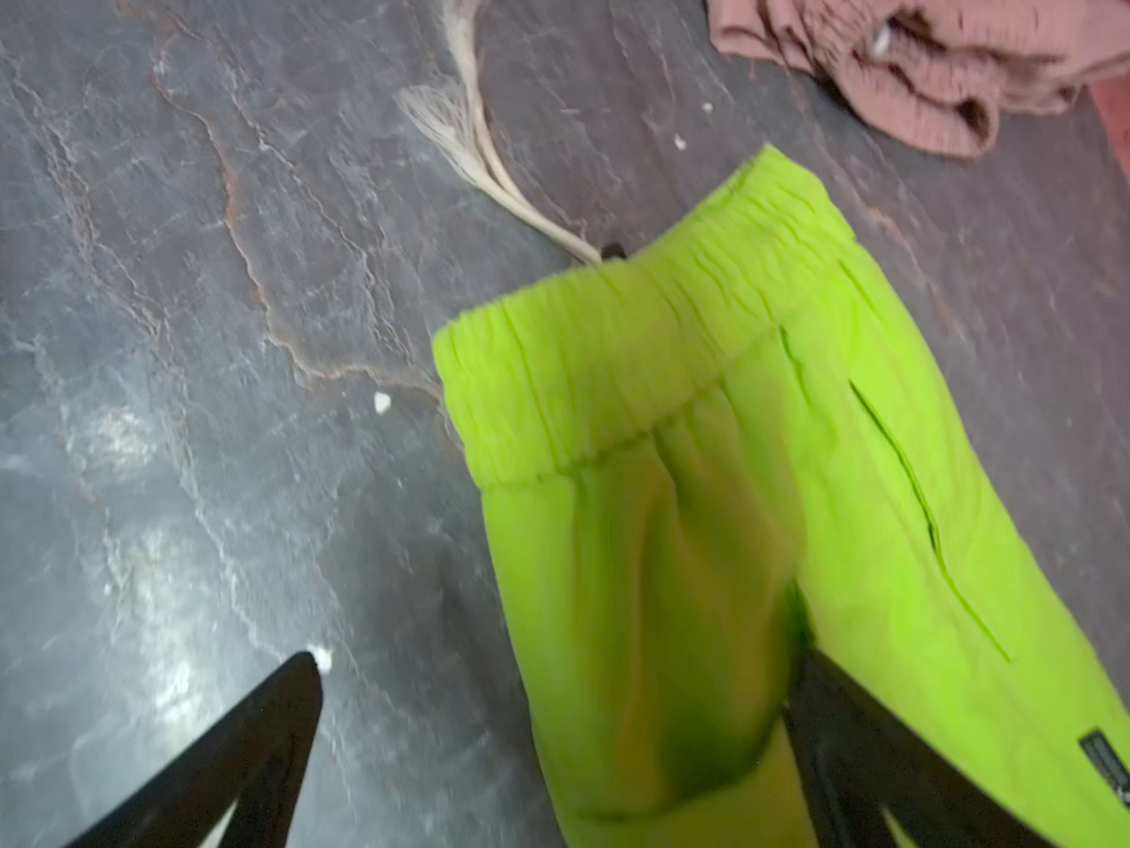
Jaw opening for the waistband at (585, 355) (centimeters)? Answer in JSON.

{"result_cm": 4.5}

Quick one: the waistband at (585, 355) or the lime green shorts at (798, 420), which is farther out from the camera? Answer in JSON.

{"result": "lime green shorts"}

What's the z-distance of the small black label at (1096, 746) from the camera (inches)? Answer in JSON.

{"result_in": 8.4}

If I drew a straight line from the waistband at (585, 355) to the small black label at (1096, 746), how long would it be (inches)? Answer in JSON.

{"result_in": 11.5}

